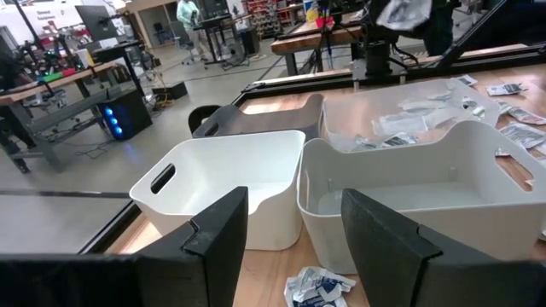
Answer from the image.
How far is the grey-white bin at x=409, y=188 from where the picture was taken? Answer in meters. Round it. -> It's roughly 0.35 meters from the lens.
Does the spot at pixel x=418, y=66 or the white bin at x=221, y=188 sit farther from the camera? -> Looks like the spot at pixel x=418, y=66.
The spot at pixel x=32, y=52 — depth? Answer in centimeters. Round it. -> Depth: 246 centimeters.
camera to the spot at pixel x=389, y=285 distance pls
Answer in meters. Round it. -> Roughly 0.07 meters from the viewpoint.
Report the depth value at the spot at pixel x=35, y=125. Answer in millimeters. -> I'd say 2926 millimeters.
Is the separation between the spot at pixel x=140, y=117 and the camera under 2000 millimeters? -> nope
